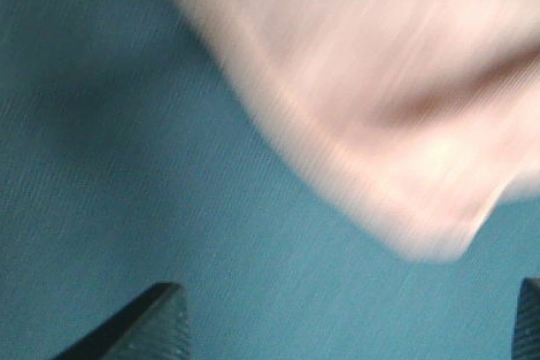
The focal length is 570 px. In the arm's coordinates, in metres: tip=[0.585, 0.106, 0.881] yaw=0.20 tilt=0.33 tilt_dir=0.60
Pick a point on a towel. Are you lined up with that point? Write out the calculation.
Towel: pixel (445, 70)
Going straight down, the gripper lands at: (247, 167)
Offset right in the picture ≈ 0.094 m
Offset up in the picture ≈ 0.043 m
Picture right, in the arm's axes = (cos(yaw), sin(yaw)) = (cos(0.20), sin(0.20)) = (0.980, 0.199)
Picture up, in the arm's axes = (-sin(yaw), cos(yaw)) = (-0.199, 0.980)
Move = offset right × picture right + offset up × picture up = 0.094 × (0.980, 0.199) + 0.043 × (-0.199, 0.980) = (0.084, 0.061) m
Target = tip + move = (0.585, 0.106) + (0.084, 0.061) = (0.669, 0.167) m
Length of the move = √(0.084² + 0.061²) = 0.104 m
Lined up (within 0.02 m)? 0.104 ≥ 0.02, so no
